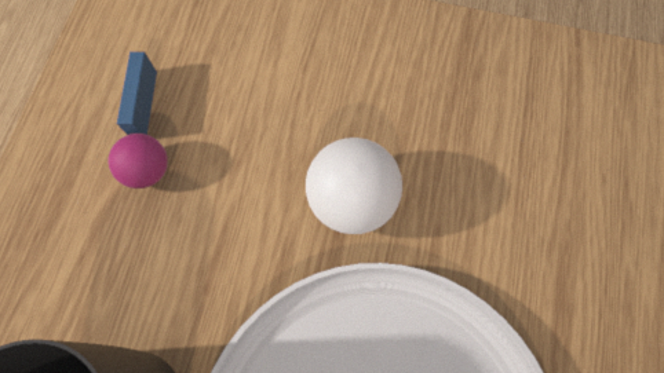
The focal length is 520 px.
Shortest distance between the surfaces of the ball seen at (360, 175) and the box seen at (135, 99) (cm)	13.4
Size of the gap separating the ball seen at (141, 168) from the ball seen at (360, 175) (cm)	10.5
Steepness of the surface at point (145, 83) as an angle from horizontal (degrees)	88
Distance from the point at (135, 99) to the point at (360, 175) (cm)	18.1
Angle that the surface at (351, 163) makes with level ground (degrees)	10
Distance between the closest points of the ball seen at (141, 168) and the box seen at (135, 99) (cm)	0.5
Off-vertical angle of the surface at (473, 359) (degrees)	90
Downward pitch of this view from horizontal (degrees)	72
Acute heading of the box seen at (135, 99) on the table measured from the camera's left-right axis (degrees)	89
